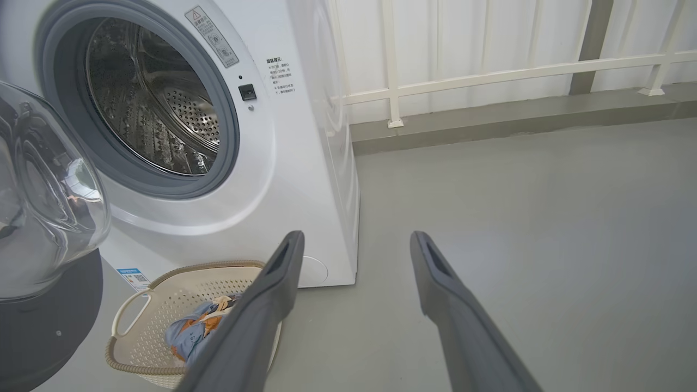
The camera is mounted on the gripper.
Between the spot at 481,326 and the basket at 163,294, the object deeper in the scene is the basket at 163,294.
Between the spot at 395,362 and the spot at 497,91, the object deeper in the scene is the spot at 497,91.
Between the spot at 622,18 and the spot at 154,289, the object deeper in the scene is the spot at 622,18.
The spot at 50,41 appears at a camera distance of 14.0 in.
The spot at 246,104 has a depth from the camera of 15.8 in.
